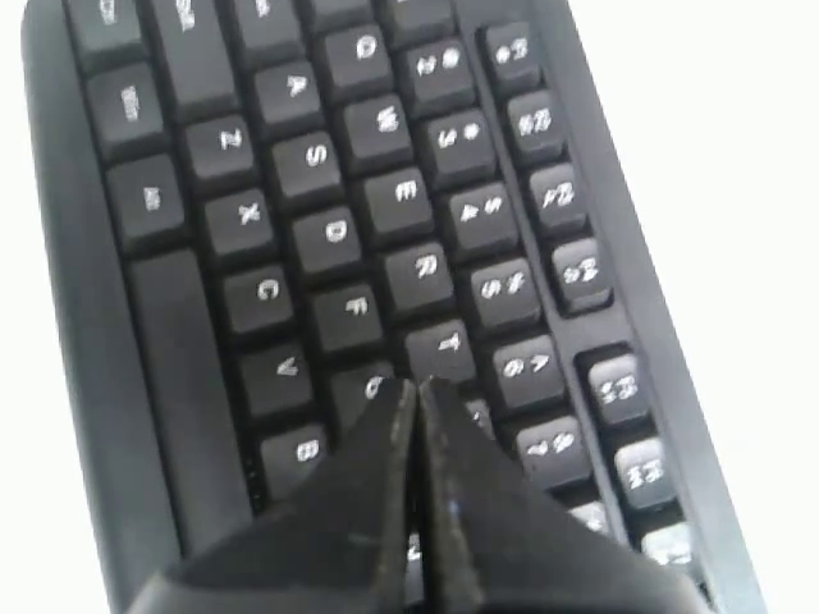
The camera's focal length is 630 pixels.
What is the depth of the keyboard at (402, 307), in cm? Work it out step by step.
Real span ≈ 14.6 cm
Opposite edges: (56, 307), (664, 307)
Span in the image = 664 − 56 = 608 px
Distance from the camera = focal length × real span ÷ span in the image = 630 × 14.6 ÷ 608 = 15.1 cm
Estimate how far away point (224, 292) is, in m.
0.15
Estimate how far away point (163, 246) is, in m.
0.15
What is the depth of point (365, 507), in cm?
7.2
